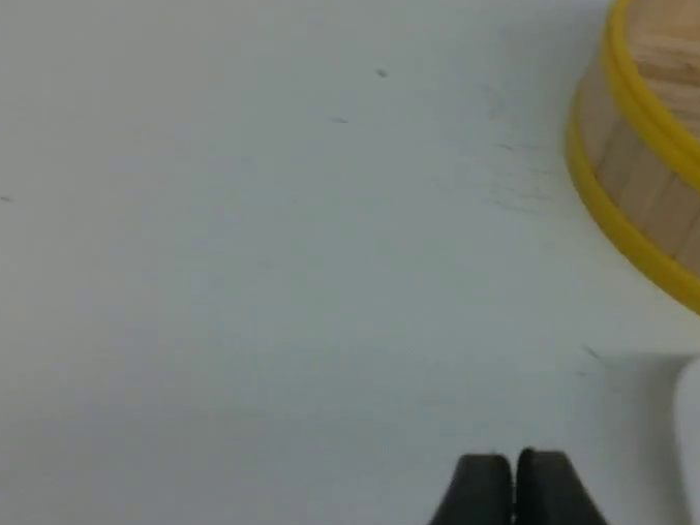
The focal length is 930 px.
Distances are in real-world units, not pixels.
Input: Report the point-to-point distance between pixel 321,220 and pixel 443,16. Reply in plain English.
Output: The distance separating pixel 321,220 and pixel 443,16 is roughly 19.3cm.
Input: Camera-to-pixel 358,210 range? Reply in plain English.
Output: The distance between the camera and pixel 358,210 comes out to 40.0cm.
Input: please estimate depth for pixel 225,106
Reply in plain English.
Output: The range from the camera to pixel 225,106 is 43.3cm.
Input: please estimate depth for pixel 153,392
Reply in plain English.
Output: The photo places pixel 153,392 at a depth of 31.9cm.
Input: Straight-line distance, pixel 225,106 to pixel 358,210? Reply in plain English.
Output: In the real scene, pixel 225,106 and pixel 358,210 are separated by 8.3cm, point to point.
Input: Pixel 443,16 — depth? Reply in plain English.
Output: From the viewpoint of this photo, pixel 443,16 is 52.7cm away.
